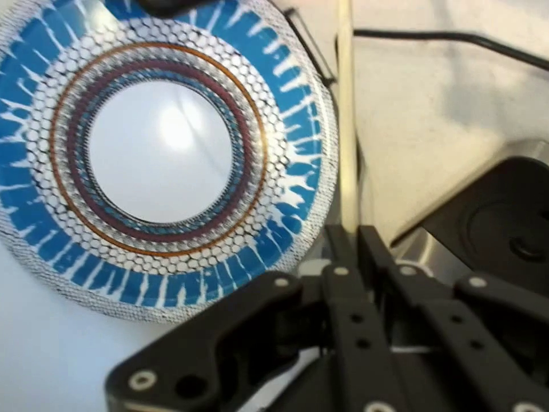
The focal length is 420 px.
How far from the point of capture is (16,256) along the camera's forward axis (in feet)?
1.666

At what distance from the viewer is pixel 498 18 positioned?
33.9cm

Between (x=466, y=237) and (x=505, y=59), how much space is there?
0.190 meters

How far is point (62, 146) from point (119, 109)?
3.16 inches

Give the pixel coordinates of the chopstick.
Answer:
[346, 126]

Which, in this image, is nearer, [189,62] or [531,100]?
[531,100]

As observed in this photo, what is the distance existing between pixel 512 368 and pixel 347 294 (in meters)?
0.044

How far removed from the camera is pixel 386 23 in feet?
1.338

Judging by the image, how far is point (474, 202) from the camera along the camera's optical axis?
0.428 m

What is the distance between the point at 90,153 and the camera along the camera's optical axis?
0.498 metres

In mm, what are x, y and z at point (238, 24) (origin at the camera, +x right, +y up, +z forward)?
(-42, 211, 487)

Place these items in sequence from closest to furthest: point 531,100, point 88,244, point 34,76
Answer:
1. point 531,100
2. point 34,76
3. point 88,244

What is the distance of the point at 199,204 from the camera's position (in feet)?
1.720

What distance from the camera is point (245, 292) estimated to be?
0.115 meters

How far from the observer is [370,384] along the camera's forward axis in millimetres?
75

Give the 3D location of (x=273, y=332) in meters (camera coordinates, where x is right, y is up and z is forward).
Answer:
(0.000, -0.036, 0.120)

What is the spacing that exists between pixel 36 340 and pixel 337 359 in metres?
0.590

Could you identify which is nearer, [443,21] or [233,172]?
[443,21]
